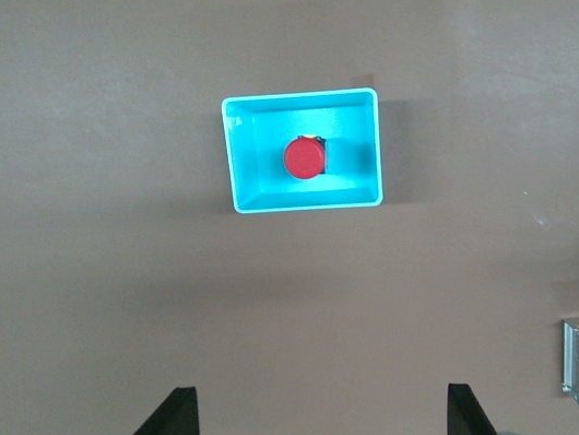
In your own frame, how far and which ways do you need to move to touch the red cap at 306,159? Use cm.
left by 3.2 centimetres, up by 11.2 centimetres, forward by 23.7 centimetres
How much should the end effector move right or left, up or down, and forward or back to get to the blue bin at 262,124? Use cm.
left by 8.7 centimetres, up by 15.6 centimetres, forward by 30.8 centimetres
